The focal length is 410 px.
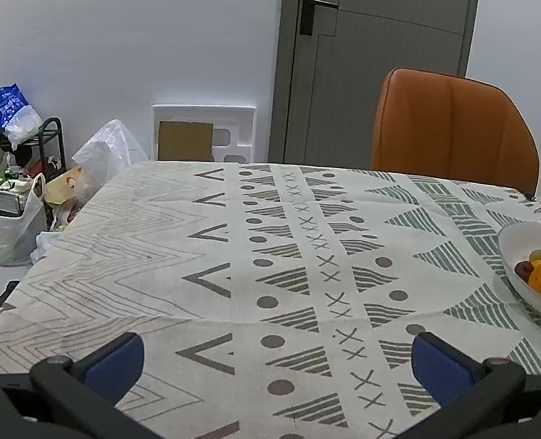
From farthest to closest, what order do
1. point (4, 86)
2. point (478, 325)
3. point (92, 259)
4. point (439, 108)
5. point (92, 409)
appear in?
point (4, 86)
point (439, 108)
point (92, 259)
point (478, 325)
point (92, 409)

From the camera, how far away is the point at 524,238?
44.0 cm

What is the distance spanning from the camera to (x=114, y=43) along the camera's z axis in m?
1.605

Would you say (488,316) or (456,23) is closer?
(488,316)

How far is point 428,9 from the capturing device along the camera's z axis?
157.9cm

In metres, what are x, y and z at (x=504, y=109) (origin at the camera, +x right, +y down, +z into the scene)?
(0.585, -0.286, 0.882)

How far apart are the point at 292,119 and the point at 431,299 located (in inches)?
60.58

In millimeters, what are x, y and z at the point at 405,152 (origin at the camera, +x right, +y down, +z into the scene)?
(287, -144, 828)

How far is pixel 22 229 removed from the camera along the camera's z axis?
148.3cm

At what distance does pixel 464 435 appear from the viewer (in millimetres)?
62

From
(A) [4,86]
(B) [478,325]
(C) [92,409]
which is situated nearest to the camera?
(C) [92,409]

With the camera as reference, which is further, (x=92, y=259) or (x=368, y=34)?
(x=368, y=34)

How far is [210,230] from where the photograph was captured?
0.449m

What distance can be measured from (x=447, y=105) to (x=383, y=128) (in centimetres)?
22.7

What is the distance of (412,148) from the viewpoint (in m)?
0.843

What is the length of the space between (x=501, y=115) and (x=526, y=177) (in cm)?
16.9

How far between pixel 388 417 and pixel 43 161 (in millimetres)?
1815

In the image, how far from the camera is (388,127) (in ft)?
2.637

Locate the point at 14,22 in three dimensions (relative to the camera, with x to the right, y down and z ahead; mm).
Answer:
(-1215, -953, 1489)

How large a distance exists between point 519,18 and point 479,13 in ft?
1.066

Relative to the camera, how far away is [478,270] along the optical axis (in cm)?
41.5

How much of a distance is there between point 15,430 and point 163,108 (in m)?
1.808
